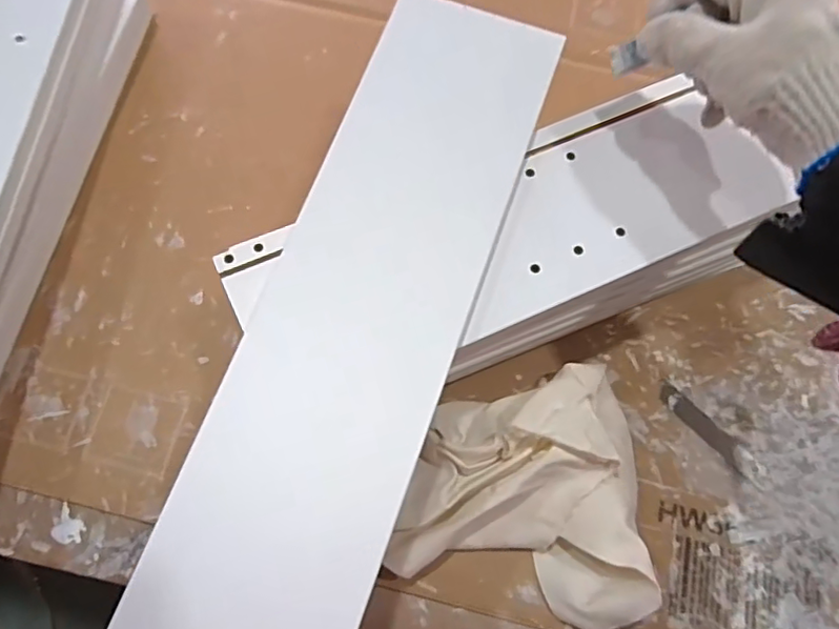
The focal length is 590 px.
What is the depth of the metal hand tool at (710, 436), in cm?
44.4
